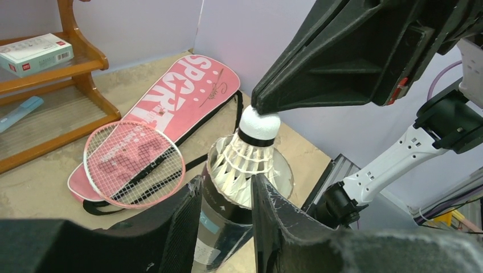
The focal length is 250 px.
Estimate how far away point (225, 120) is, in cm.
79.1
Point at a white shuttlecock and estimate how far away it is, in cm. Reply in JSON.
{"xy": [245, 152], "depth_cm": 16.0}
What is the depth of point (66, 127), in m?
0.581
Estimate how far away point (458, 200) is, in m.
0.670
